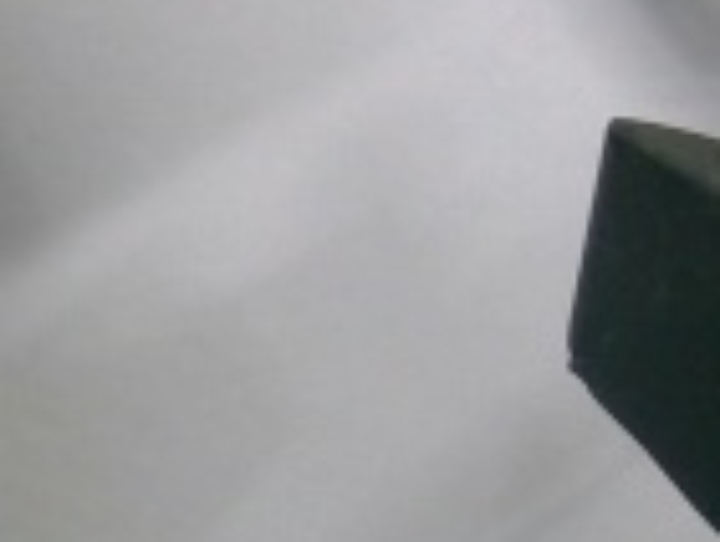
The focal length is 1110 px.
Input: How far away from the viewer does point (283, 483) sit? I need it in centimetres. Answer in a sentence.
Output: Along the camera's viewing axis, point (283, 483) is 13.0 cm out.
Input: Depth estimate for point (390, 58), please. I need it in centimetres. Answer in a sentence.
Output: From where the picture was taken, point (390, 58) is about 15.7 cm away.
Input: Please compute the straight-line distance between point (431, 304) and point (283, 483). I need it in centimetres. Answer in a sentence.
Output: The segment joining point (431, 304) and point (283, 483) has a length of 3.0 cm.
Input: Give the depth of point (370, 115) relative to the camera. I need it in centimetres. Answer in a sentence.
Output: The depth of point (370, 115) is 15.3 cm.
